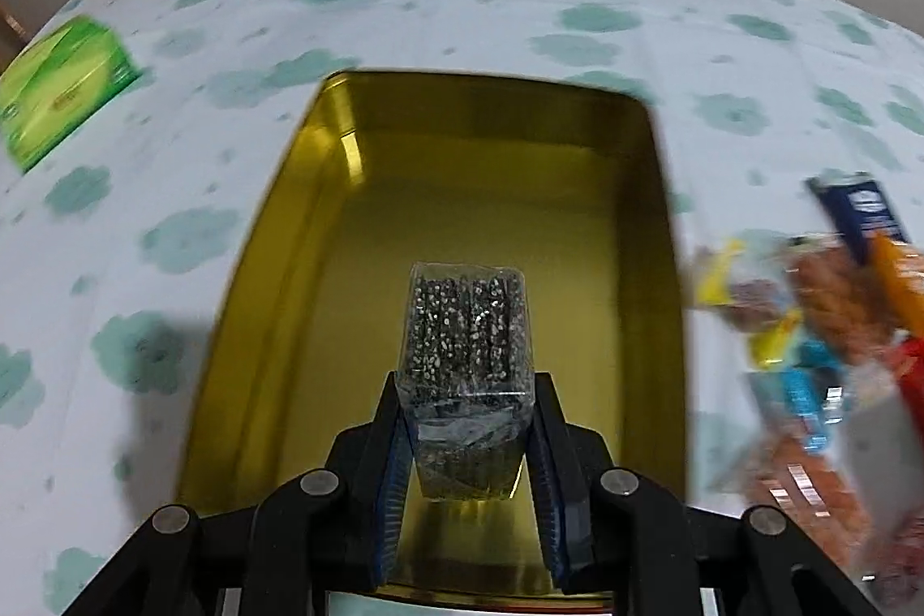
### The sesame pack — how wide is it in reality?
27mm.

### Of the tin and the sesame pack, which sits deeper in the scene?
The tin.

